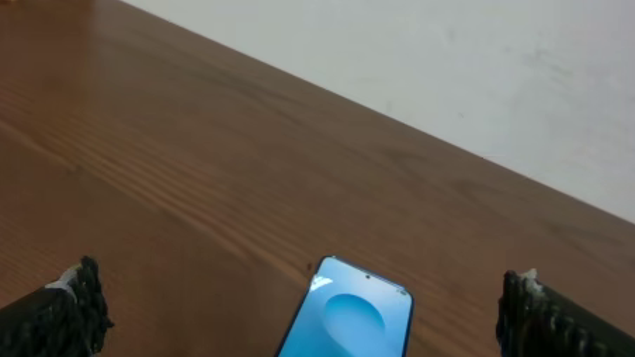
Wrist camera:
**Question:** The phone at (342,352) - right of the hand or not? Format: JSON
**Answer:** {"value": true}

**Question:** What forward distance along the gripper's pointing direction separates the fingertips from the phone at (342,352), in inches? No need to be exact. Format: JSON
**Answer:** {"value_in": 5}

